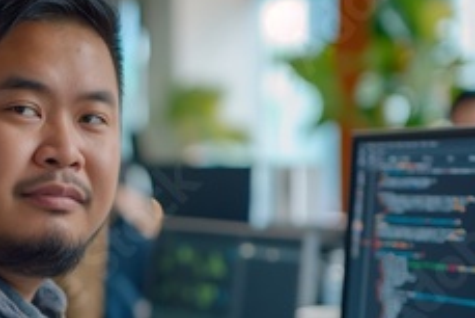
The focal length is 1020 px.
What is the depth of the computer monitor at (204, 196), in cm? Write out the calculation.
Endpoints: (153, 191), (250, 194)
Physical size ≈ 29.0 cm
Size in pixels = √((250 − 153)² + (194 − 191)²) = 97 px
Depth = focal length × physical size / size in pixels = 1020 × 29.0 / 97 = 304.9 cm
